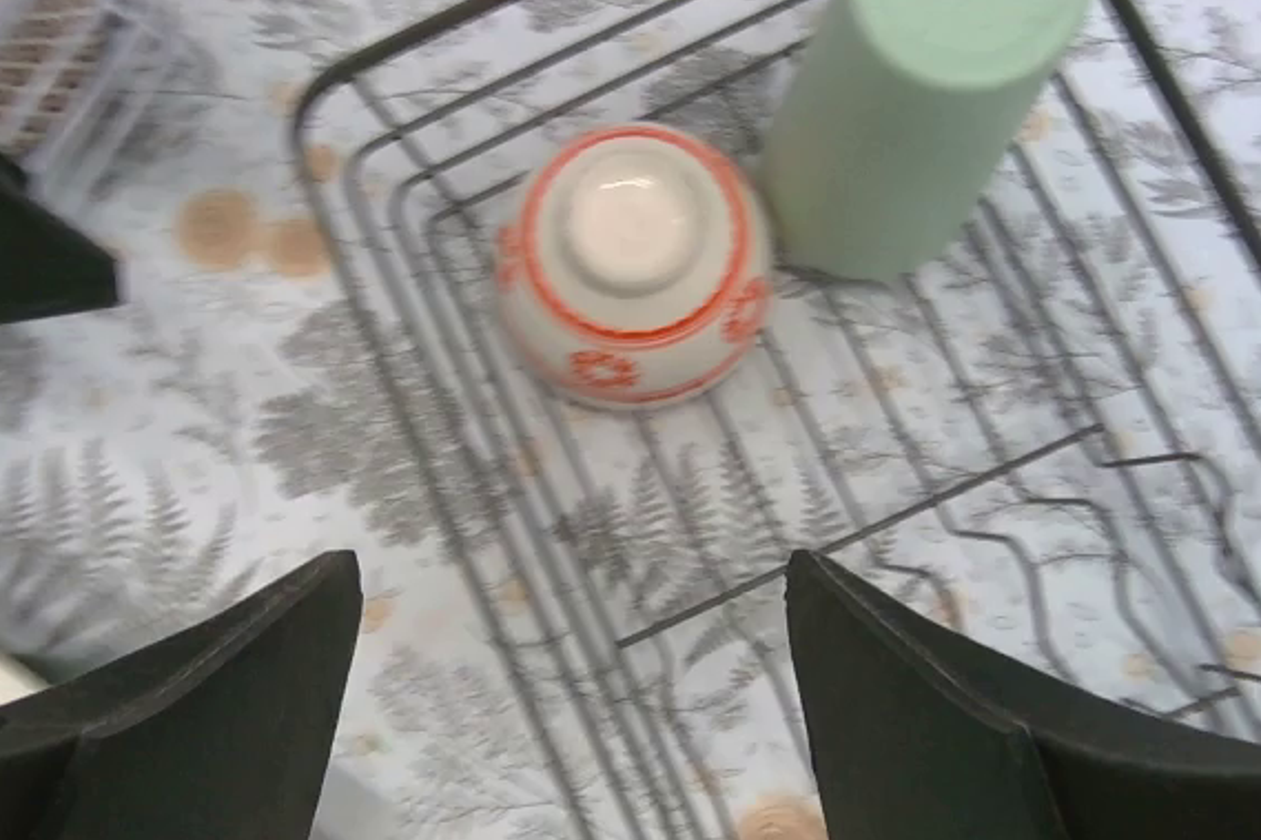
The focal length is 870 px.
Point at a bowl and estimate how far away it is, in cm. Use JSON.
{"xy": [634, 240], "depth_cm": 29.2}
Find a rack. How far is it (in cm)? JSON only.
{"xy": [1024, 437], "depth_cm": 35.8}
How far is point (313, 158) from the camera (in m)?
0.395
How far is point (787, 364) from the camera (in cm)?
36.9
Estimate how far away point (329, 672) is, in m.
0.133
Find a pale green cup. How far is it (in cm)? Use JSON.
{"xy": [945, 29], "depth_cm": 21.7}
